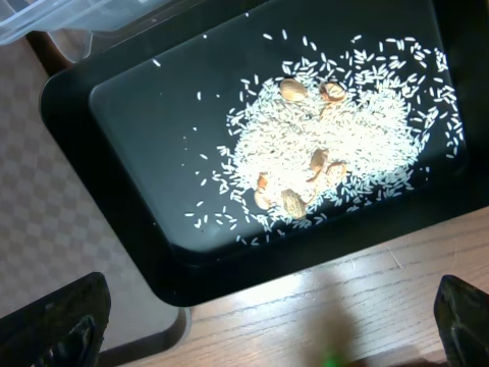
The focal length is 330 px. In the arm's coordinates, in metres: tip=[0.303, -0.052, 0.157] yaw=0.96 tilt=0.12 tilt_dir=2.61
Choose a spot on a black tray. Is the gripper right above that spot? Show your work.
Black tray: pixel (115, 127)
Spot straight below the gripper: (271, 164)
Gap right in the picture ≈ -0.117 m
Gap up in the picture ≈ 0.026 m
Picture right, in the arm's axes = (cos(yaw), sin(yaw)) = (cos(0.96), sin(0.96)) = (0.574, 0.819)
Picture up, in the arm's axes = (-sin(yaw), cos(yaw)) = (-0.819, 0.574)
Move = gap right × picture right + gap up × picture up = -0.117 × (0.574, 0.819) + 0.026 × (-0.819, 0.574) = (-0.088, -0.081) m
Target = tip + move = (0.303, -0.052) + (-0.088, -0.081) = (0.215, -0.133) m
Distance to move = √((-0.088)² + (-0.081)²) = 0.120 m
Lined up (within 0.02 m)? 0.120 ≥ 0.02, so no
